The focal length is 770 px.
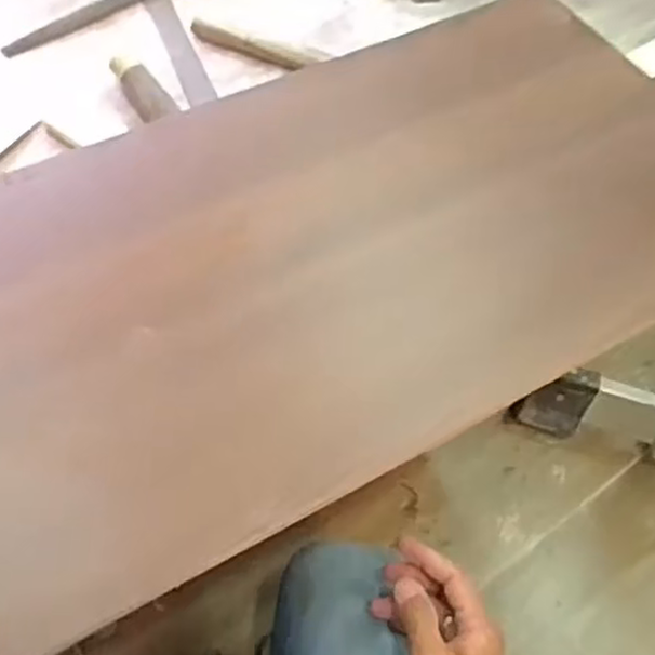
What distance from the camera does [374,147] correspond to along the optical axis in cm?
62.6

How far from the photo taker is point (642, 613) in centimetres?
90.8

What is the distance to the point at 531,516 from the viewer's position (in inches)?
37.49

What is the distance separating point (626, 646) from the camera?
0.887m

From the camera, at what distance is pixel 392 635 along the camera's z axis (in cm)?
56.0

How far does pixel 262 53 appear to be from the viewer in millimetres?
764

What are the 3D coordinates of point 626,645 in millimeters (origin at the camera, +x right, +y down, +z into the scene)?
(325, 354, 888)

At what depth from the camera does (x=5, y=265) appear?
521 millimetres

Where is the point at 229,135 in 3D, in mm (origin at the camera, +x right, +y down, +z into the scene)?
(-82, -155, 623)

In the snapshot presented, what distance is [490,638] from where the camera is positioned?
511 millimetres

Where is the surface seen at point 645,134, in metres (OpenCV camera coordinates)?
(0.247, -0.151, 0.645)

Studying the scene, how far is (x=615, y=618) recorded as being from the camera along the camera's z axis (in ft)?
2.960
